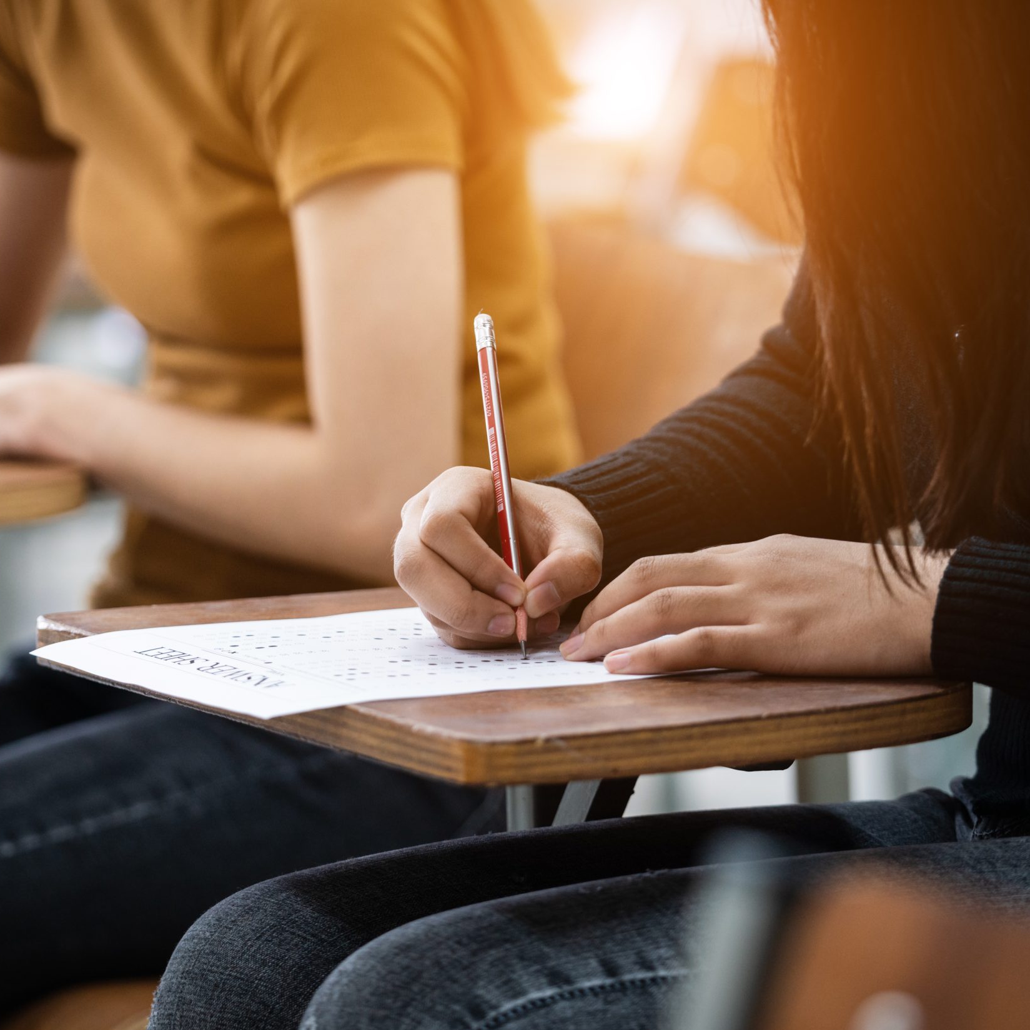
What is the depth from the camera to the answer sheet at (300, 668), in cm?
211.4
